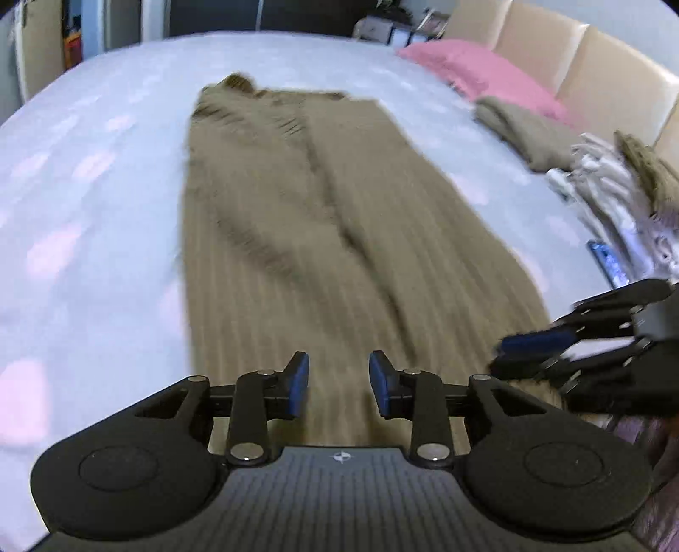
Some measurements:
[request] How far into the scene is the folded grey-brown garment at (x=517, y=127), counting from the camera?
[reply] 0.544m
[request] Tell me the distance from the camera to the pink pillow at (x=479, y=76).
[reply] 0.816m
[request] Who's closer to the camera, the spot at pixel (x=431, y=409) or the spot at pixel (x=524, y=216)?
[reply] the spot at pixel (x=431, y=409)
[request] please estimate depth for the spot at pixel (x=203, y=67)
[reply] 0.589m
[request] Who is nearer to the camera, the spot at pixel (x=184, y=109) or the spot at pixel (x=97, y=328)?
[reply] the spot at pixel (x=97, y=328)
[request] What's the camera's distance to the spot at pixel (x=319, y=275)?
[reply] 0.225m
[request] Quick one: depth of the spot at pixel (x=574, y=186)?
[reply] 0.451m
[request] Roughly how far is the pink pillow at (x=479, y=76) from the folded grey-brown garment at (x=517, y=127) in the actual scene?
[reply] 0.447m
